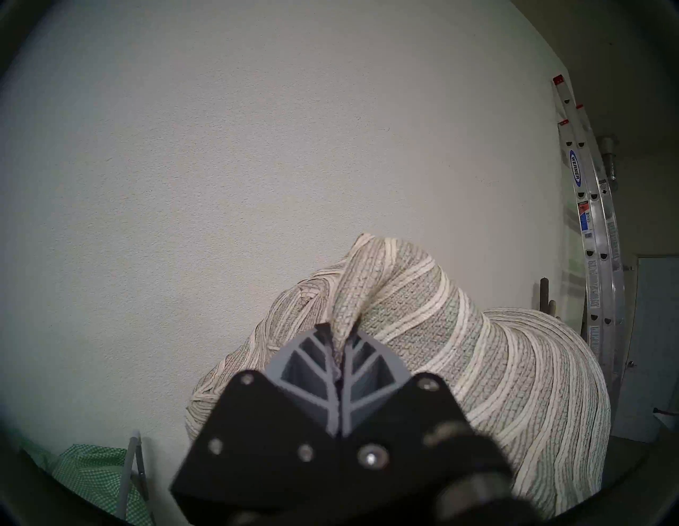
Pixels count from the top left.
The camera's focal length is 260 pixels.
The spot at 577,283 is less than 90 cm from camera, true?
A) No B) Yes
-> A)
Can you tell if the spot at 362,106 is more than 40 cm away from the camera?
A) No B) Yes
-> B)
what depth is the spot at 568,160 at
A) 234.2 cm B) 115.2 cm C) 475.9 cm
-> B)
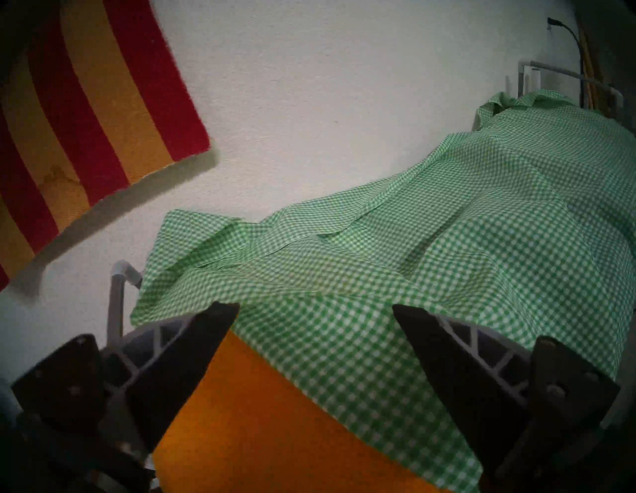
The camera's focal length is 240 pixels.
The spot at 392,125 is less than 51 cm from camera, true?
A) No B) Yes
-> B)
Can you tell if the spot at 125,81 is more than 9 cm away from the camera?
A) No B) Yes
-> B)
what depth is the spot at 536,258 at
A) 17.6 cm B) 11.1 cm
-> A)
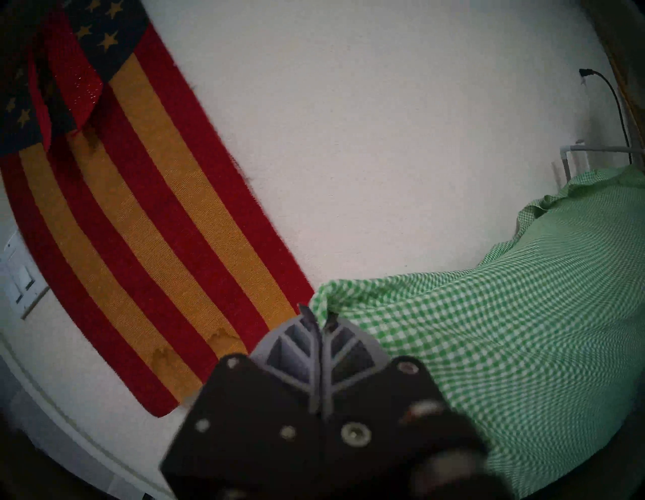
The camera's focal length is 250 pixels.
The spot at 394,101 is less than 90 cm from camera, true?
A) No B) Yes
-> B)
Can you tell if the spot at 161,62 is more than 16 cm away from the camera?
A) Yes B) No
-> A)
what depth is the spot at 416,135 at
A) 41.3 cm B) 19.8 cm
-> A)
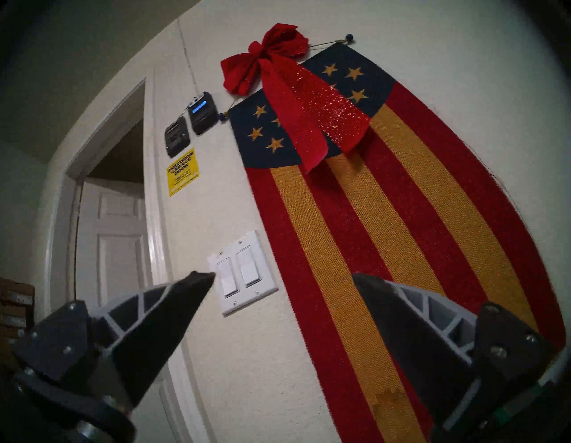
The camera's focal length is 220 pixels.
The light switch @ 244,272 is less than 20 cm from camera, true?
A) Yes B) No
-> B)
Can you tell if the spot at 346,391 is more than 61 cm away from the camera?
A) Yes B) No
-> B)
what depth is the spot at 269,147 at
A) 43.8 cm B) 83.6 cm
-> A)
